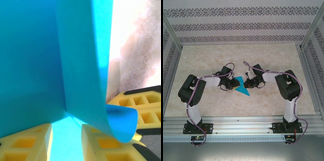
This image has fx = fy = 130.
Q1. Tell me which way, left or right, the TCP should go for the cyan paper at (17, 67).
A1. left

Q2. In the gripper's own coordinates, how far up or down is the cyan paper at (17, 67) from its approach axis? I need it in mm. No need to be exact.
A2. up by 50

